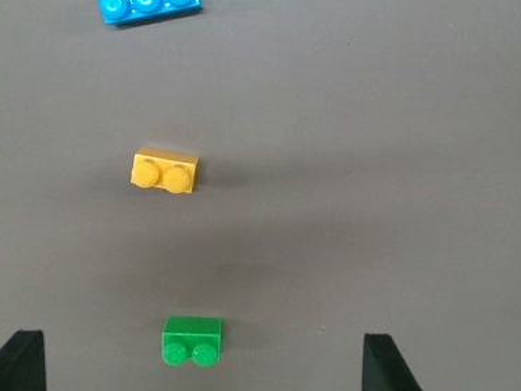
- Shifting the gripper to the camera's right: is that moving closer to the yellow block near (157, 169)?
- No.
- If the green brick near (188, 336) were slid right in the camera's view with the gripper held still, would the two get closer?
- Yes.
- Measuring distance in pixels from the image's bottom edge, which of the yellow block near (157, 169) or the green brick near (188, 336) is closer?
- The green brick.
